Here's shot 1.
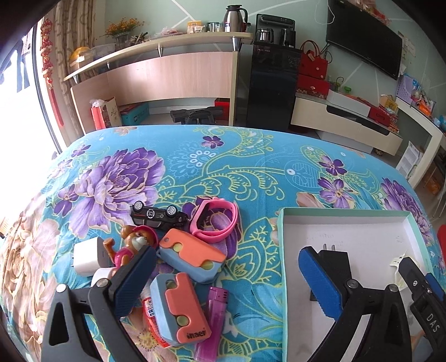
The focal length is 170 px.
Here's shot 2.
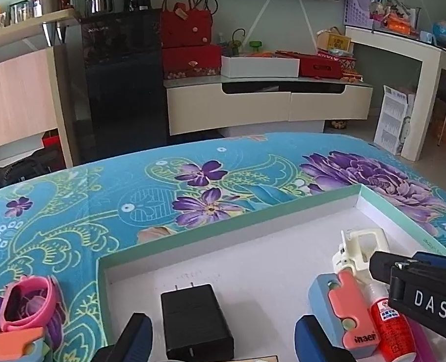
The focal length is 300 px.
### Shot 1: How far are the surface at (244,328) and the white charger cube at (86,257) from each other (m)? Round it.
0.18m

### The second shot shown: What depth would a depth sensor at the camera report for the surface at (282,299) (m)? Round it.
0.22m

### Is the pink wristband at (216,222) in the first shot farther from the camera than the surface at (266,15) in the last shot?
no

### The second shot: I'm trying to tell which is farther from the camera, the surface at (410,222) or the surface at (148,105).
the surface at (148,105)

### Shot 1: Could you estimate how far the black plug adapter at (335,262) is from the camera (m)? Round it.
0.14m

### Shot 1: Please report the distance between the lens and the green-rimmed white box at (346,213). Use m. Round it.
0.19m

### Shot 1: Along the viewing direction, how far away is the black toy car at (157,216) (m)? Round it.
0.18m

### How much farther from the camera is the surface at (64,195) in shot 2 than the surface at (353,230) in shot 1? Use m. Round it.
0.15m

